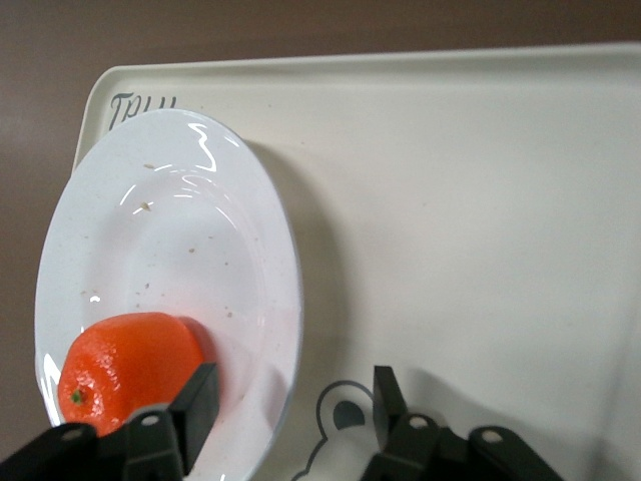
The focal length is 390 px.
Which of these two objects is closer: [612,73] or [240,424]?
[612,73]

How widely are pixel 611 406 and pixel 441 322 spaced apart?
6.3 cm

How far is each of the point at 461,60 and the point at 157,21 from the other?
239 mm

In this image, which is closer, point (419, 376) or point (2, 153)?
point (419, 376)

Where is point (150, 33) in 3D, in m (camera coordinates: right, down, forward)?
(-0.132, -0.159, 0.293)

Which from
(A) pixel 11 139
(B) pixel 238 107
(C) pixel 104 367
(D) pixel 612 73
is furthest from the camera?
(A) pixel 11 139

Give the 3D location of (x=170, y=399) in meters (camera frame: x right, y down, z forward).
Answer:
(-0.075, 0.077, 0.189)

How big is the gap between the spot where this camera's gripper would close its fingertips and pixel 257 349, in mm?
44

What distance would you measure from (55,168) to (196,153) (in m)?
0.232

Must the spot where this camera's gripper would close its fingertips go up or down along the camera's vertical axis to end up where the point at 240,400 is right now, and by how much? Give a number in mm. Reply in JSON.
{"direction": "down", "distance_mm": 22}

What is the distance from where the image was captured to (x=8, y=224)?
1.291 feet

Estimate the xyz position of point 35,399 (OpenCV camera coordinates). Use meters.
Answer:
(-0.253, 0.138, 0.338)

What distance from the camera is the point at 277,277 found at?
17.3cm

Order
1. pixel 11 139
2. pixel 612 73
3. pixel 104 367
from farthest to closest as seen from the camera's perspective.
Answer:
pixel 11 139 → pixel 104 367 → pixel 612 73

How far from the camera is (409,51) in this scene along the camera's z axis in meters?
0.185

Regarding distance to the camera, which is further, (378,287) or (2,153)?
(2,153)

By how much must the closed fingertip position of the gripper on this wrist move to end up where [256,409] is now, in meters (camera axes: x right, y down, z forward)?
(-0.020, 0.018, 0.016)

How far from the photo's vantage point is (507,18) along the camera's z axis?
16.4 cm

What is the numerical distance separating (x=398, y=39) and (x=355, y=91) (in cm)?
3.2

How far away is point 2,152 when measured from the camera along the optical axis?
41.5 centimetres

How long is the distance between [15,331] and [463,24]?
0.445 meters

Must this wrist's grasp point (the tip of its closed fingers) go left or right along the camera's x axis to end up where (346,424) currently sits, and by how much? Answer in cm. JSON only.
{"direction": "right", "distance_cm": 2.2}

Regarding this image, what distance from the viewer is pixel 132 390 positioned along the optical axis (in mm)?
179

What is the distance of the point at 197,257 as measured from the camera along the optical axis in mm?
228

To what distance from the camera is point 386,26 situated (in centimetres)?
19.3

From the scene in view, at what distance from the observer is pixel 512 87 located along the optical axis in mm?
159
